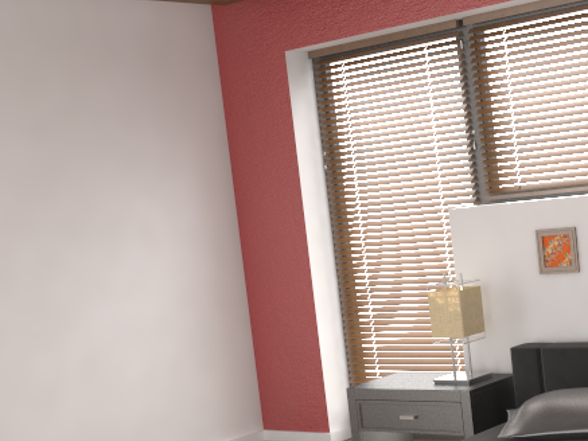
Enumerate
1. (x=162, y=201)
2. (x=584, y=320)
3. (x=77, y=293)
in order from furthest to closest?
(x=162, y=201)
(x=77, y=293)
(x=584, y=320)

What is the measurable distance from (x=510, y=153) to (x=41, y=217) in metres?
2.24

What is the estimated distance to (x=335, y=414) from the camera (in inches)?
253

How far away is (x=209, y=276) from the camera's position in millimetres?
6508

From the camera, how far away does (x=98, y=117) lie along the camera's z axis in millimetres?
6052

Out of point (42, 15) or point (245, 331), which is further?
point (245, 331)

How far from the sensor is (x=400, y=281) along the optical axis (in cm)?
619

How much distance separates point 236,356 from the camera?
660 cm

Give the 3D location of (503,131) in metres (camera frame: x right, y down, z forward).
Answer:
(1.00, -0.43, 5.69)

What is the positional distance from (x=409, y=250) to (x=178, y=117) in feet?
4.64

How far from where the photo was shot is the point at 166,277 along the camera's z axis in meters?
6.28

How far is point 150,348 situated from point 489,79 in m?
2.18

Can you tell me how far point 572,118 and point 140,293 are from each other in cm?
233

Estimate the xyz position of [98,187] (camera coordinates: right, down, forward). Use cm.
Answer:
(-96, -16, 602)

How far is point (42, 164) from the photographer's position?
5.78m

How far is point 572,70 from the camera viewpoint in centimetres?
549

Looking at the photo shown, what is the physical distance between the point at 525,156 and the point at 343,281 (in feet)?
4.43

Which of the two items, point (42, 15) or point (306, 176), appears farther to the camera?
point (306, 176)

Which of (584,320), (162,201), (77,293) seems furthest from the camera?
(162,201)

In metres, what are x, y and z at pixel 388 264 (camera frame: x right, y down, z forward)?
(0.49, 0.23, 6.23)

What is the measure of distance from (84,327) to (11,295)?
0.43 meters

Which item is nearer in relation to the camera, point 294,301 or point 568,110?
point 568,110

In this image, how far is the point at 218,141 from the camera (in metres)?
6.64
